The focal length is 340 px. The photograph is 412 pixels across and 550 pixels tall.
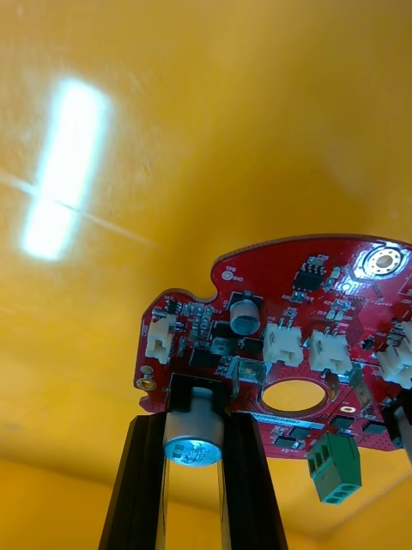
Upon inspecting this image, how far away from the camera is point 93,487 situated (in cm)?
18.5

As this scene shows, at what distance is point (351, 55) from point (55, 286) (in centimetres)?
11.4

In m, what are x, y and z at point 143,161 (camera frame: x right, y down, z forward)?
(-0.016, -0.031, 0.098)

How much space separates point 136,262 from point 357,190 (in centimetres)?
7.4

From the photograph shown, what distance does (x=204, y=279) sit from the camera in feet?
0.389

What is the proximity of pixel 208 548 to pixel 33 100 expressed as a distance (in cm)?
23.1

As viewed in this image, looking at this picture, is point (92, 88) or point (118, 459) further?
point (118, 459)

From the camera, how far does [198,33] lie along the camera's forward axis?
0.083 metres

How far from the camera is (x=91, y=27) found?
0.082m

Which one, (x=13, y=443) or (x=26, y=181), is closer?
(x=26, y=181)

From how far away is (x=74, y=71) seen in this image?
0.086m

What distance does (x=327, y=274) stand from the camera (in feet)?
0.250

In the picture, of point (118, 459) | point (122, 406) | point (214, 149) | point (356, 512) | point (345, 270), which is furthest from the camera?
point (356, 512)

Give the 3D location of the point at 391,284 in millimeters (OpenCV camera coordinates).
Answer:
(44, 4, 77)

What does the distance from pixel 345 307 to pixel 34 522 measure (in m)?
0.183

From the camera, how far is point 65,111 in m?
0.091

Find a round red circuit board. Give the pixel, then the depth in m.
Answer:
(283, 344), 0.082 m

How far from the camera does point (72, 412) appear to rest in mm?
156
